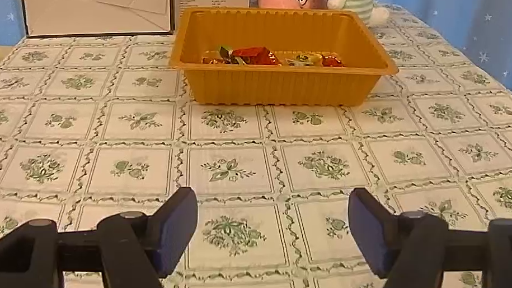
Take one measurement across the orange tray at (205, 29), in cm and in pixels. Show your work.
Physical span ≈ 27.4 cm
Edge pixels: (171, 55), (390, 58)
Span in the image = √((390 - 171)² + (58 - 55)²) = 219 px
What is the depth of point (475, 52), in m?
1.044
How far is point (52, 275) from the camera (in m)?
0.069
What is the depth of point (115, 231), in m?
0.089
